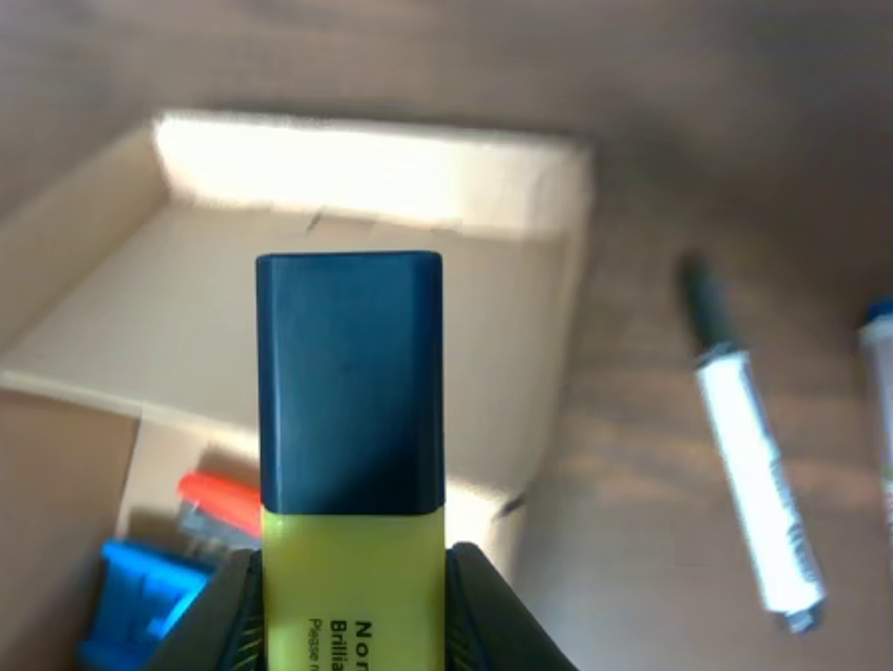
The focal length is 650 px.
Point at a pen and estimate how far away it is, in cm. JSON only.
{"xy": [791, 589], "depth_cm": 23.1}
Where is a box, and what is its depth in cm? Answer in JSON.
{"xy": [93, 301], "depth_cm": 26.0}
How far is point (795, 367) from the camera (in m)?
0.255
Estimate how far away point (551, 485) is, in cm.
27.2
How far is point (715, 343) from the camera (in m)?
0.253
